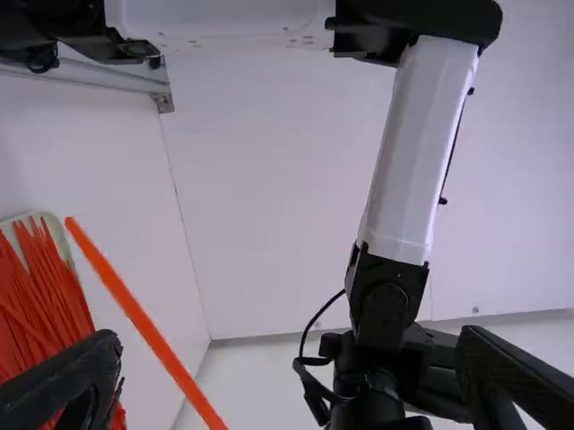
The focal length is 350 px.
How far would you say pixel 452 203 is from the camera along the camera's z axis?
2.733 feet

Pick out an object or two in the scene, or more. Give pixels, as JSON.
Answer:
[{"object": "cable tie", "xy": [135, 309]}]

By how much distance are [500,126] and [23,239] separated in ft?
2.933

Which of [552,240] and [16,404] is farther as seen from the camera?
[552,240]

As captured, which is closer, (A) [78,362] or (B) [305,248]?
(A) [78,362]

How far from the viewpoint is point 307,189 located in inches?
33.04

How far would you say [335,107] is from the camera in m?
0.784

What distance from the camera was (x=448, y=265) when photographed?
0.879 m

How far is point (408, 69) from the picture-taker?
10.75 inches

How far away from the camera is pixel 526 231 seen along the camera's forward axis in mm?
840

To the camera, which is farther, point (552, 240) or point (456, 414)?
point (552, 240)

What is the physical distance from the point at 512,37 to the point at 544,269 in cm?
55.0

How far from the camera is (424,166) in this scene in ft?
0.902

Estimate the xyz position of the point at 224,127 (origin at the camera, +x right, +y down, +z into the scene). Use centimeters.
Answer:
(-14.5, -21.0, 80.5)

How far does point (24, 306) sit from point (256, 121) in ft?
1.860

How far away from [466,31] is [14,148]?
47.3 cm

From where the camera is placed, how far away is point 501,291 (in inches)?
35.09

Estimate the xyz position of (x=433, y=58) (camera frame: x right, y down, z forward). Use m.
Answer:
(0.110, -0.121, 0.263)
